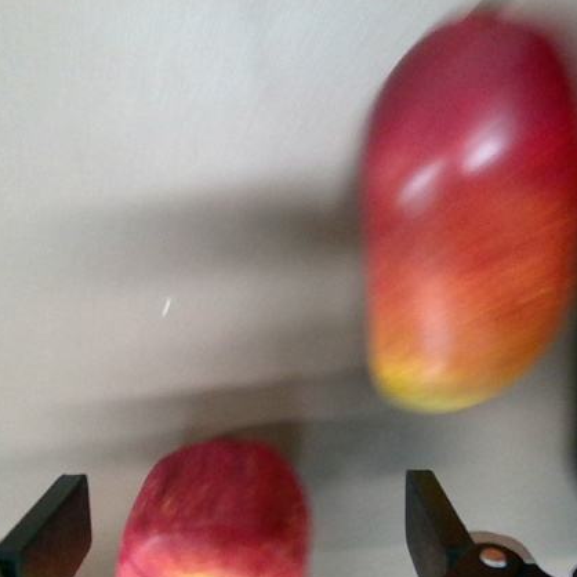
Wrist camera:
Question: Give the fingertip-relative position of the mango, gripper frame. Answer in a sentence.
Answer: The end effector reaches the mango with its fingertips after moving 0.058 m to the right, 0.081 m up and 0.024 m back.

Question: Give the fingertip-relative position of the apple, gripper frame. Answer in a sentence.
Answer: The end effector reaches the apple with its fingertips after moving 0.012 m to the left, 0.011 m down and 0.005 m back.

